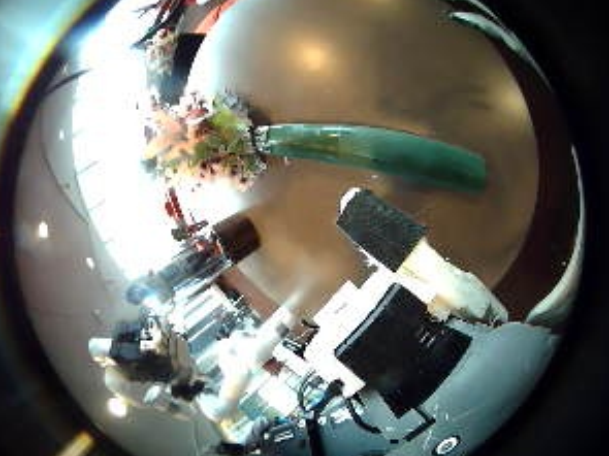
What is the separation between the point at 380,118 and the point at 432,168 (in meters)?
0.075

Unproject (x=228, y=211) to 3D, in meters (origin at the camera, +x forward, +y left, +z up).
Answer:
(0.442, 0.232, 0.049)

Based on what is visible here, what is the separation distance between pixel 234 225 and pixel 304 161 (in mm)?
243

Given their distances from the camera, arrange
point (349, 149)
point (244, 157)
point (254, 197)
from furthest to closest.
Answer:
point (254, 197) → point (244, 157) → point (349, 149)

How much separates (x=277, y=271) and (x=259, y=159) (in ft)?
0.964

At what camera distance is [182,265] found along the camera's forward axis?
26.7cm

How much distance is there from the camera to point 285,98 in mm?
173

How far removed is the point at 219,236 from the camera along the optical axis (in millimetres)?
329

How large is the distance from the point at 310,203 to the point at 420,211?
152 millimetres

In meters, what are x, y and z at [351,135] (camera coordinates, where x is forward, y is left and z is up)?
(0.117, -0.041, 0.078)

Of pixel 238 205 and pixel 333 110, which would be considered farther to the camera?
pixel 238 205

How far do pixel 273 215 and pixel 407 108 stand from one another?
0.914 feet

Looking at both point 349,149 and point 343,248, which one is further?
point 343,248

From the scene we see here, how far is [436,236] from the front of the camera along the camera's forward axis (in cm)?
14.9

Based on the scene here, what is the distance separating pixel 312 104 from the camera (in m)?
0.160

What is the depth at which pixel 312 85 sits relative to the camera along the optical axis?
5.75 inches

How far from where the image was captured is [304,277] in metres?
0.355

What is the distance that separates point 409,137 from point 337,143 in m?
0.063

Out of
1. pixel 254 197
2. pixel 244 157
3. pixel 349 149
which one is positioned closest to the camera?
pixel 349 149

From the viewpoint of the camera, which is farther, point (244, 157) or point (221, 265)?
point (221, 265)

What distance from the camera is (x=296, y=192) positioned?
24.9 cm

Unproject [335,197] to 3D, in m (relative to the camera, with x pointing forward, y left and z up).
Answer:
(0.211, -0.043, 0.042)

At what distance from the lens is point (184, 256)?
274 millimetres
